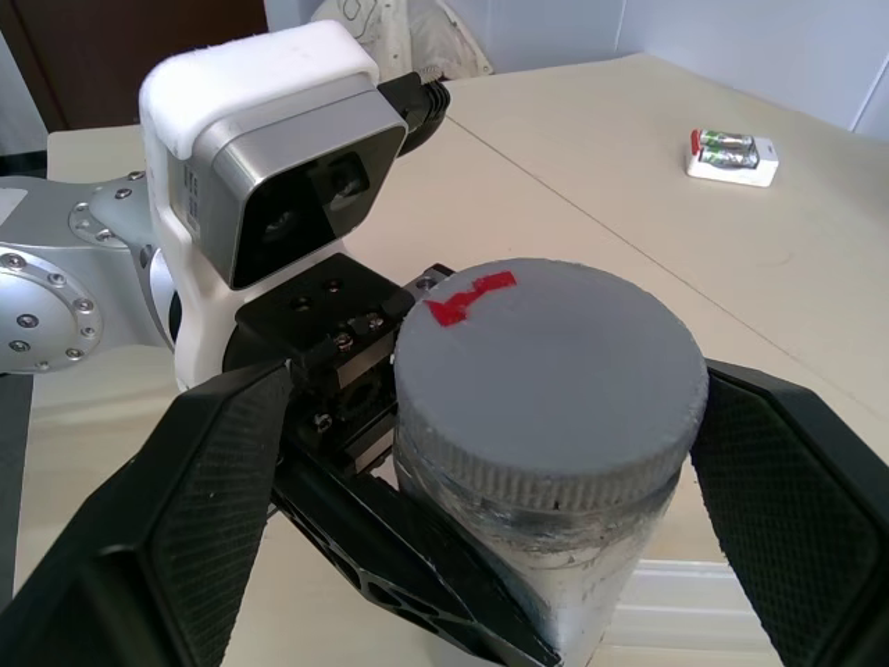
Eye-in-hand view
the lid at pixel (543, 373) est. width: 4.6 cm
